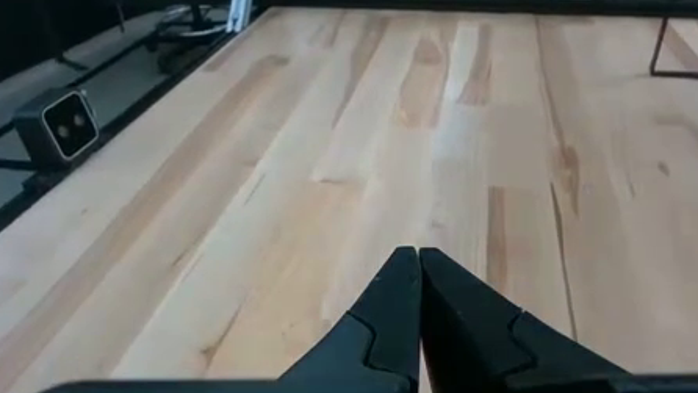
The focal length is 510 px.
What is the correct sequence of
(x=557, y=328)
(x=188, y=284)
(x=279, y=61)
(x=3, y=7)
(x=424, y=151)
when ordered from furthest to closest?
(x=3, y=7), (x=279, y=61), (x=424, y=151), (x=188, y=284), (x=557, y=328)

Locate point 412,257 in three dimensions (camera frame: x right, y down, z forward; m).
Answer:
(0.013, 0.012, 0.100)

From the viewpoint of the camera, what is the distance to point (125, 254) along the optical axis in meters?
0.326

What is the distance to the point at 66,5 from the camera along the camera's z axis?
3.062 m

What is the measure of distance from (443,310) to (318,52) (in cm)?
54.4

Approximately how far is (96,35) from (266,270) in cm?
356.5

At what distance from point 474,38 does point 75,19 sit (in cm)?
323.3

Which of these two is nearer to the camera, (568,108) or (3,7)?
(568,108)

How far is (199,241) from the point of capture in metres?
0.331

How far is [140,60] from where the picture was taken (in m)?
2.922

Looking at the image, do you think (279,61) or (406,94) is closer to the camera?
(406,94)

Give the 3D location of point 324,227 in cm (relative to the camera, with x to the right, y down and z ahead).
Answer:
(-1.5, 2.0, 33.4)

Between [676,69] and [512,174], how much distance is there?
279 millimetres

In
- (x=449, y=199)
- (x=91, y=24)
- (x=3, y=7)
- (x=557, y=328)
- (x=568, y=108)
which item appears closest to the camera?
(x=557, y=328)

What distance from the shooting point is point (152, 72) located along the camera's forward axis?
2762 mm

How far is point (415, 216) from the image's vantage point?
0.337m

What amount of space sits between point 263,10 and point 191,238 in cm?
50.6

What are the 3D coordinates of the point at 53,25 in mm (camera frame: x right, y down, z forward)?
(-1683, -977, 2980)

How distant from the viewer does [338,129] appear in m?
0.441

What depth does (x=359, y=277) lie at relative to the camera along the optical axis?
29.5 centimetres

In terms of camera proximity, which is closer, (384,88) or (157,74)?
(384,88)

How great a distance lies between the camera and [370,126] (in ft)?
1.453

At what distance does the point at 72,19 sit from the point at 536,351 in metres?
3.638
